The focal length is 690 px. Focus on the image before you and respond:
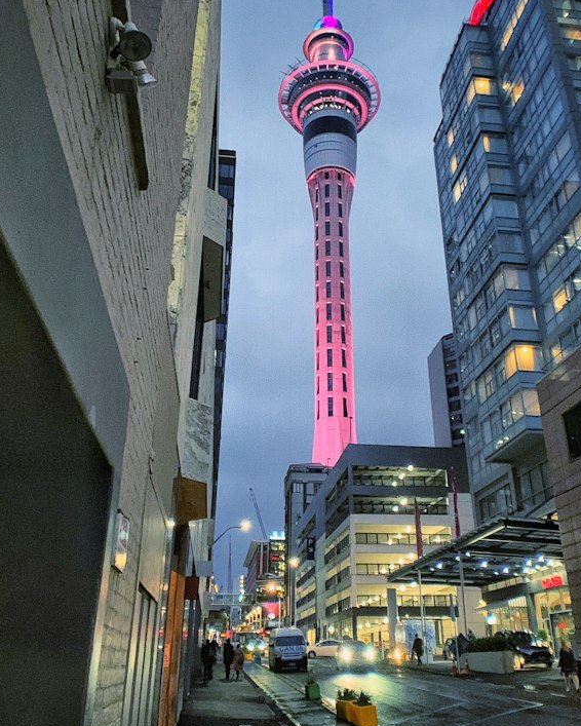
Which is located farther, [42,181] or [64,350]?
[64,350]

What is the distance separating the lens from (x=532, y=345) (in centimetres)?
4911

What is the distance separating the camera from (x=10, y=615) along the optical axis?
4.16 metres

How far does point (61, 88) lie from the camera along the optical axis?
8.89 feet

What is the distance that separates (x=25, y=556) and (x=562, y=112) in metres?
50.9

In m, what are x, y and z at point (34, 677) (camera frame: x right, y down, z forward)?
(-1.40, 1.68, 4.04)

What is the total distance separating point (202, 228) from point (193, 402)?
4005mm

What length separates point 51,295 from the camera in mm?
2613

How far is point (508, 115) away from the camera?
56107mm

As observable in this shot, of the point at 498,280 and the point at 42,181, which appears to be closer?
the point at 42,181

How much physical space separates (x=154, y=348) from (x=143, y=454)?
1101 millimetres

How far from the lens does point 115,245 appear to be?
14.1 ft

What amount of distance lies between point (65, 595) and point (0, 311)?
2.18 meters

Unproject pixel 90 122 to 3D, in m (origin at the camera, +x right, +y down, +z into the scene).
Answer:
(-0.99, -1.20, 3.33)

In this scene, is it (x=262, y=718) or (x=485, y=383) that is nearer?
(x=262, y=718)

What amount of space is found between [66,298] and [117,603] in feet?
10.7

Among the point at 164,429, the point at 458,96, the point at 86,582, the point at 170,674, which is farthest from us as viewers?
the point at 458,96

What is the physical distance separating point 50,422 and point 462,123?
63516 mm

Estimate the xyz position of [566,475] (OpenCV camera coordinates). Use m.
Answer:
(13.34, 5.27, 34.20)

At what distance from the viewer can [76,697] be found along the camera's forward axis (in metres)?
3.99

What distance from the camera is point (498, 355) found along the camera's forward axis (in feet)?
169

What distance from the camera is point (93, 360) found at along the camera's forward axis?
11.8 feet

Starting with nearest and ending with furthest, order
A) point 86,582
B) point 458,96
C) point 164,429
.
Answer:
point 86,582 → point 164,429 → point 458,96
